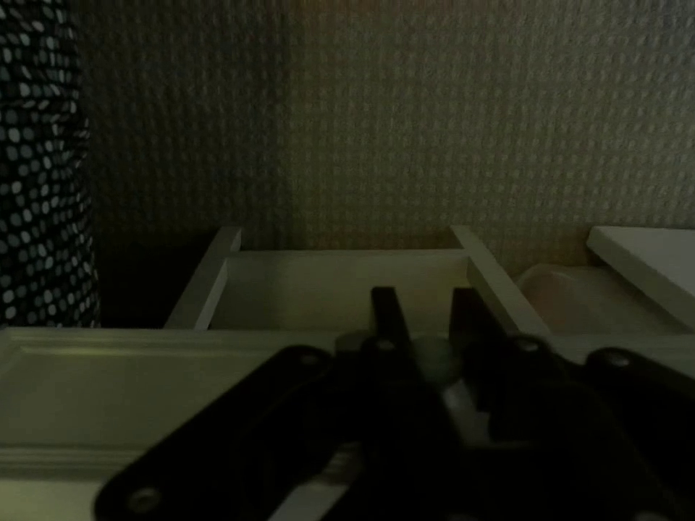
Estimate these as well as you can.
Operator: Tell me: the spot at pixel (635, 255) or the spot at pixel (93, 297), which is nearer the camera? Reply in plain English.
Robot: Pretty sure it's the spot at pixel (93, 297).
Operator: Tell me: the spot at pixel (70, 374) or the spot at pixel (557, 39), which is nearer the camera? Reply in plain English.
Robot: Pretty sure it's the spot at pixel (70, 374).
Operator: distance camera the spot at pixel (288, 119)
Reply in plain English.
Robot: It's 27.8 in away.
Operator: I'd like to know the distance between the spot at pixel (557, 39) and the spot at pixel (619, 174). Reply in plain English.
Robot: Looks like 8.0 in.
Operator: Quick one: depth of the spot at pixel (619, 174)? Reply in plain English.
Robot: That's 29.2 in.
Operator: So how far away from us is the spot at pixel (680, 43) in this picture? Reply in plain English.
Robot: About 26.9 in.
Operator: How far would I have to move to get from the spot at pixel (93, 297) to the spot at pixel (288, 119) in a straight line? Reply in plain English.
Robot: Approximately 19.8 in.
